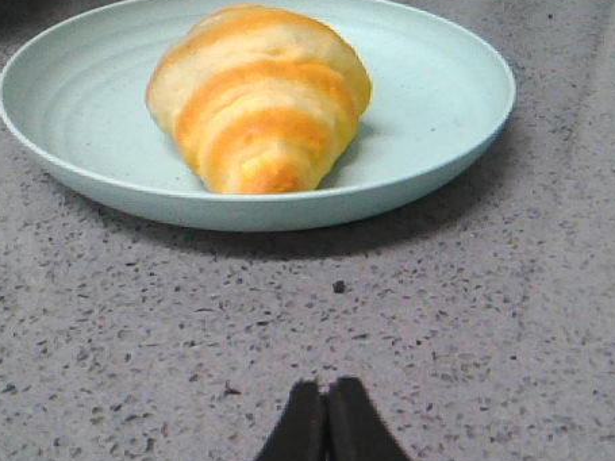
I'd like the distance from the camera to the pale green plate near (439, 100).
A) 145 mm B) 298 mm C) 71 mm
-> B
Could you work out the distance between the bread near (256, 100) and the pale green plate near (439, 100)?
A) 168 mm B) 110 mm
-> B
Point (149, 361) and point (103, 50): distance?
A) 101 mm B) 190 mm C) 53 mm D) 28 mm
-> B
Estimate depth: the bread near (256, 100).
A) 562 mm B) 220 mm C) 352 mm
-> B
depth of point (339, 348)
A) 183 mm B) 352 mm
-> A
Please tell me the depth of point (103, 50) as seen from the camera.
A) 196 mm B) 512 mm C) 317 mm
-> C
